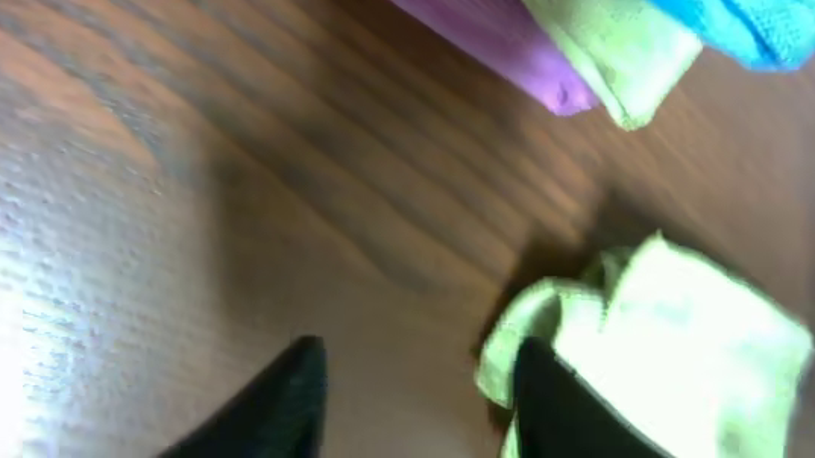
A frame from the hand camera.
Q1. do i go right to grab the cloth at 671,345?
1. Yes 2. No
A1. 1

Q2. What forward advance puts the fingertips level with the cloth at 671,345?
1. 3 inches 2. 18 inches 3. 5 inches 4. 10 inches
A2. 1

